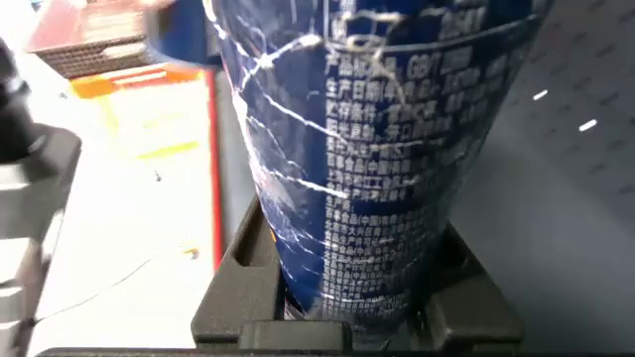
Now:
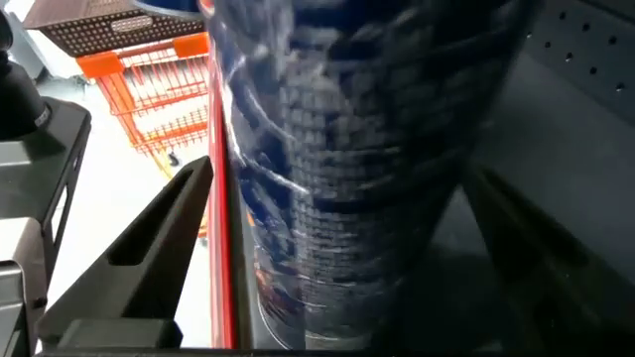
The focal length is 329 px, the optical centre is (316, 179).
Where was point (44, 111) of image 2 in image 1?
[38, 138]
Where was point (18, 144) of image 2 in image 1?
[15, 167]
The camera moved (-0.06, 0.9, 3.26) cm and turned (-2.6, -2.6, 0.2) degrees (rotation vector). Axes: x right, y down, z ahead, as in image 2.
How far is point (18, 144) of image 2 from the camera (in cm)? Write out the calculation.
Match in image 1: (15, 167)
Lens distortion: small
Corrected for the turn = (15, 167) rotated by (2.6, 2.6, -0.2) degrees = (41, 154)
Disparity in x = 41 - 18 = 23 px
Pixels from centre = 41 - 316 = -275 px
Depth = (focal length * move right - pixels from centre * move ahead) / disparity = (329 * (-0.06) - (-275) * 3.26) / 23 = (-19.74 - (-896.5)) / 23 = 876.76 / 23 = 38.1 cm
